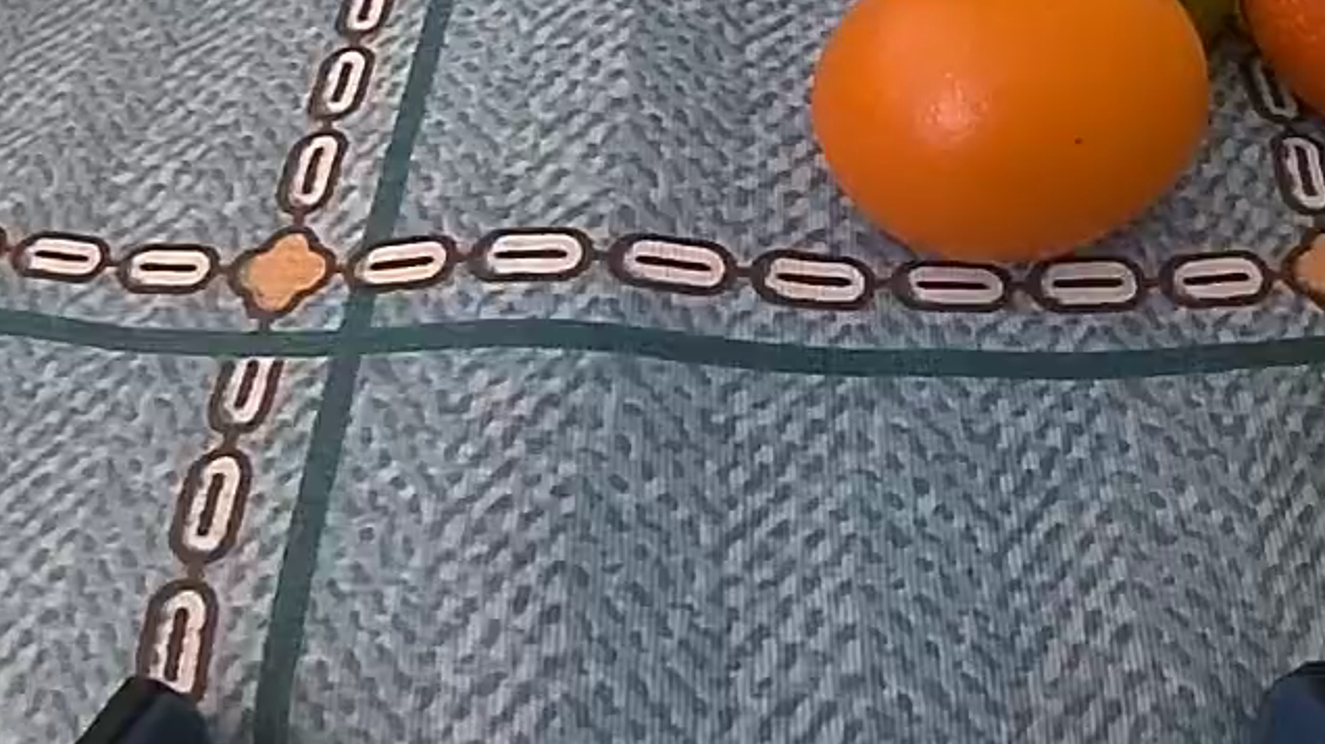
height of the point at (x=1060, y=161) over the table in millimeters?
About 18 millimetres.

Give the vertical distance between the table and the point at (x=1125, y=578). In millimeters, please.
About 0 millimetres.

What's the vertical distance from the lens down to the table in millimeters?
About 113 millimetres.

